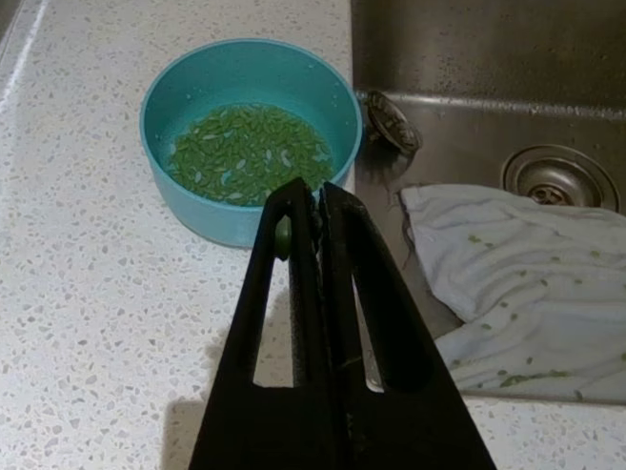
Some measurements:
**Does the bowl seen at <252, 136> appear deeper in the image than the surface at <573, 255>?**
No

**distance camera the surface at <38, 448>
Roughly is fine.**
~25 cm

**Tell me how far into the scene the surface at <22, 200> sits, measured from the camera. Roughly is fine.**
~31 cm

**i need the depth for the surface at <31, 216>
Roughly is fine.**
~31 cm

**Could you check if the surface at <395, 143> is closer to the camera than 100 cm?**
Yes

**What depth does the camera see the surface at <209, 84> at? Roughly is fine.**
~31 cm

